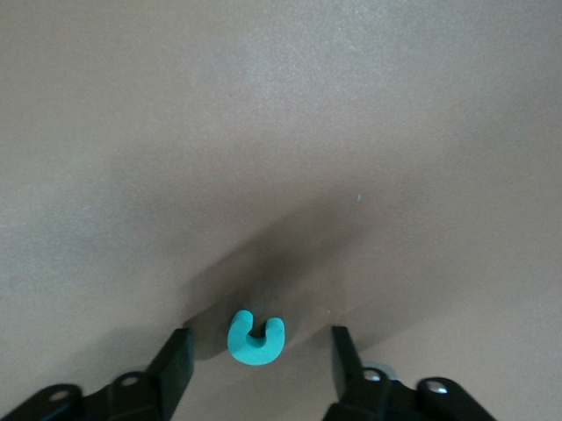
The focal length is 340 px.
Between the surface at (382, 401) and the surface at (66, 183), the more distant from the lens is the surface at (66, 183).
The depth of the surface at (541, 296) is 15.3 cm.
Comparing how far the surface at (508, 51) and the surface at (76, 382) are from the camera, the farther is the surface at (76, 382).
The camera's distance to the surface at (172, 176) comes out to 13.6 cm.
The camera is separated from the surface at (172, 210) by 13.9 cm.
